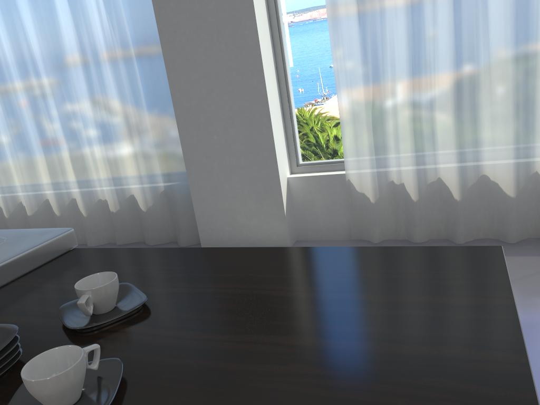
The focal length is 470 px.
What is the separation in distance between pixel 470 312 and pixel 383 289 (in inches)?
6.0

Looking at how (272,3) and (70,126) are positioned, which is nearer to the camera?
(272,3)

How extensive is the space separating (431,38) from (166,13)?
5.80ft

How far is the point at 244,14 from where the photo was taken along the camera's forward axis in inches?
120

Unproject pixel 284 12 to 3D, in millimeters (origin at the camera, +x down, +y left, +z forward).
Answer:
(-1309, -100, 3229)

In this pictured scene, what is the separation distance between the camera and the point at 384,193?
10.3ft

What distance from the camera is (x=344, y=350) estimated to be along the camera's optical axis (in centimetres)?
66

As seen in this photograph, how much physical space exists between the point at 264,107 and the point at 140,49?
3.52ft

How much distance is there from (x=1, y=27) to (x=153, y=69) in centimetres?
146

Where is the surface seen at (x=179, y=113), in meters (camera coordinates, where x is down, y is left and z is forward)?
(-0.66, 0.66, 3.44)

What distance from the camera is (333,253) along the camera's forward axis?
100 cm

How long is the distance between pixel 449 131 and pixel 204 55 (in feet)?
5.57

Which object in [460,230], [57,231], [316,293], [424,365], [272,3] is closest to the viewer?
[424,365]

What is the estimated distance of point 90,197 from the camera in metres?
4.07

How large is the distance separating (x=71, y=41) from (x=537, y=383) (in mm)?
3737

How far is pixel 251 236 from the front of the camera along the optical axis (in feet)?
11.6

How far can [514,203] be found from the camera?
9.32 ft

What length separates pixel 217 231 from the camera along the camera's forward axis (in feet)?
11.9

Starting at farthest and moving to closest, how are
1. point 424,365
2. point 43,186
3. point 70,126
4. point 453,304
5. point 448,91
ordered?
point 43,186 > point 70,126 > point 448,91 > point 453,304 > point 424,365

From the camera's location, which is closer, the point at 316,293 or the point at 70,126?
the point at 316,293

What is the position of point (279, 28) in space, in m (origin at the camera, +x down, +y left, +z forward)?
(-1.21, -0.06, 3.26)

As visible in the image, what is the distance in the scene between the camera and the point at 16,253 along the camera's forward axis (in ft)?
3.83
